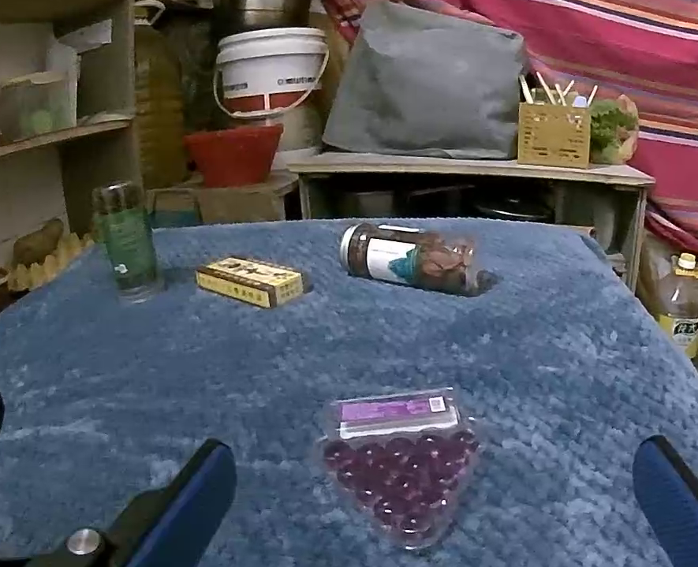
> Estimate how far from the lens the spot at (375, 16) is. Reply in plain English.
It's roughly 1032 mm from the lens.
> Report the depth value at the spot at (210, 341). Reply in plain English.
About 408 mm.
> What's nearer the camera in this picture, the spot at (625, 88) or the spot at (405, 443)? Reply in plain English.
Should be the spot at (405, 443).
